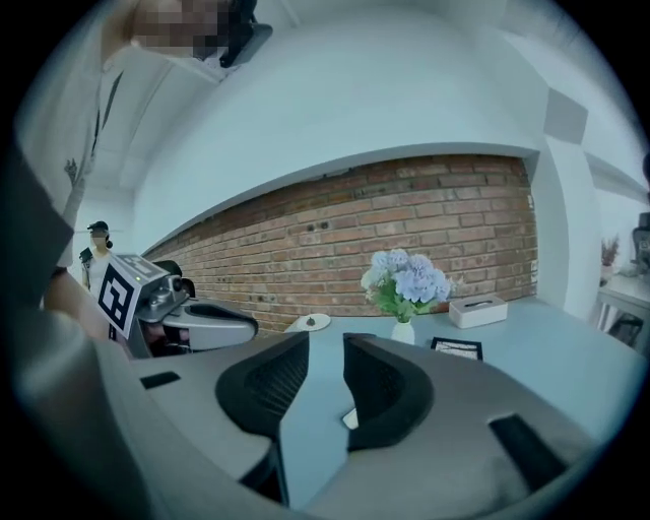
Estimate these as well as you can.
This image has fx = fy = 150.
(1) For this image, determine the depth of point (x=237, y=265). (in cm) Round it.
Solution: 92 centimetres
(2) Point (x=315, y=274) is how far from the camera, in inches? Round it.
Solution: 29 inches
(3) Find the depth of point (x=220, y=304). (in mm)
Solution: 199 millimetres
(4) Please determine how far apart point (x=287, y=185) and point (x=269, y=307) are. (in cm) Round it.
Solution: 68 centimetres
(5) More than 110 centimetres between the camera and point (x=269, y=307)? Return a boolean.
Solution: false
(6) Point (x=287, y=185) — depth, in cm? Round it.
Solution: 68 centimetres
